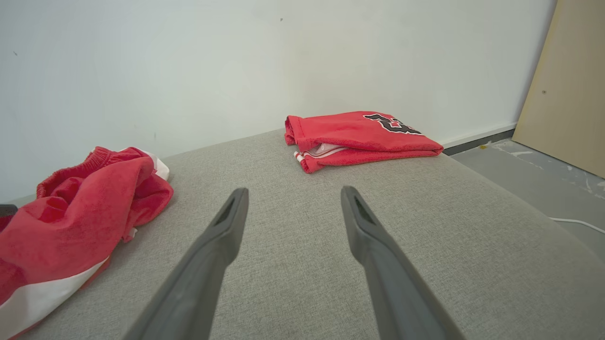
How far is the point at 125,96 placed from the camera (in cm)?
52.8

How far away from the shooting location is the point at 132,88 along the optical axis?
524mm

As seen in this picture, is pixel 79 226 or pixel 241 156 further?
pixel 241 156

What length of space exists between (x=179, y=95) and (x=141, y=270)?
0.46 metres

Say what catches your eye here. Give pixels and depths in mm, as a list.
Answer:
- wall (189, 56): 527 mm
- folded red jersey (359, 137): 334 mm

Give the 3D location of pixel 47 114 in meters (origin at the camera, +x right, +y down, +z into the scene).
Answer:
(-0.578, -0.124, 0.499)

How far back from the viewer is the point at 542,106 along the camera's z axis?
32.17 inches

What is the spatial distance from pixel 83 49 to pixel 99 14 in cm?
8.2

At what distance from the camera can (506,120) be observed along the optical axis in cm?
89.7

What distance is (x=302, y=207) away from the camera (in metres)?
0.26

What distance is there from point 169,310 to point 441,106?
91.6 centimetres

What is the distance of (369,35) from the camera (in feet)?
2.00

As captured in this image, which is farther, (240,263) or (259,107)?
(259,107)

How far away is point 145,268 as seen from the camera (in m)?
0.22

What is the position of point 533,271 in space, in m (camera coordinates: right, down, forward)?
(0.189, 0.084, 0.179)

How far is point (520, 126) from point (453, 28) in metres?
0.56

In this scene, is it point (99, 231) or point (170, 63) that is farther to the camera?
point (170, 63)

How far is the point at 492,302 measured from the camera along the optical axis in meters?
0.16
